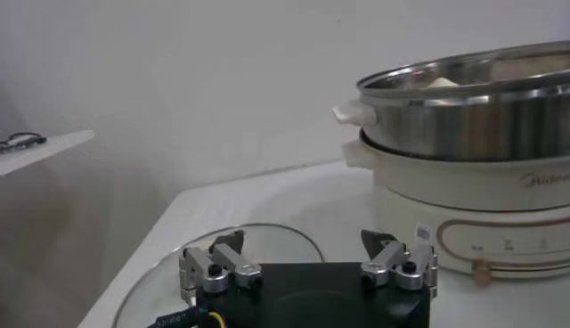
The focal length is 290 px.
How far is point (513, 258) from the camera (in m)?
0.29
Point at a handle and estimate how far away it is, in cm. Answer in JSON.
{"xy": [354, 113], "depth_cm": 35.5}
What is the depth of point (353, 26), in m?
0.65
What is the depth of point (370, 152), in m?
0.38
